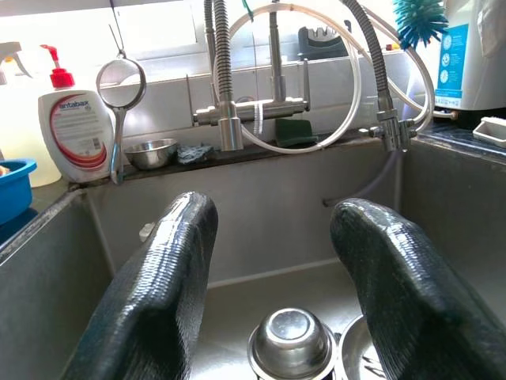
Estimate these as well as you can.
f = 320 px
Prompt: Let's figure out how wide the small steel bowl located at column 150, row 154 is. No need to be exact. Don't use digits.
Response: eight centimetres

Prompt: Please tell me the depth of the small steel bowl located at column 150, row 154 as seen from the camera. No need to be exact. Don't use digits.
Response: forty-eight centimetres

